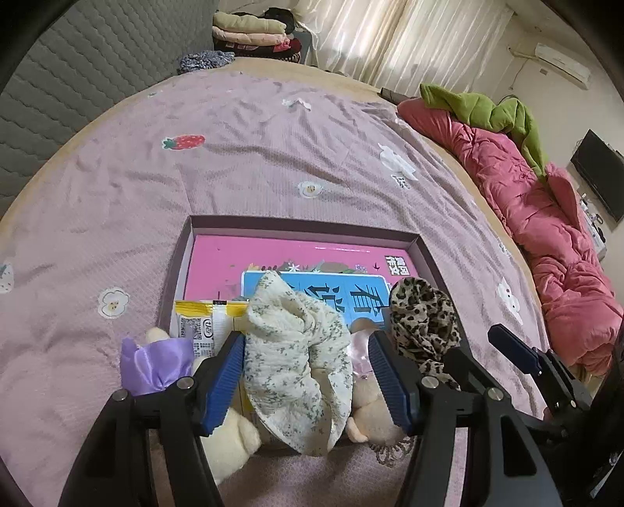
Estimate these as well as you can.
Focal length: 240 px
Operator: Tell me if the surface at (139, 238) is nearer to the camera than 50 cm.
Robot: Yes.
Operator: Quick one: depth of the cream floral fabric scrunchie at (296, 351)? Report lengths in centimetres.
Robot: 11.6
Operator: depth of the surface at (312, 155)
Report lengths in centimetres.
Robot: 38.6
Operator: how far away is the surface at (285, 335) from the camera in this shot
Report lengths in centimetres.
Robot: 11.5
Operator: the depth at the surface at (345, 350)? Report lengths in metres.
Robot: 0.144
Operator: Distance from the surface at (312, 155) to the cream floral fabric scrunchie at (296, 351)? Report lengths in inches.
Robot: 14.4
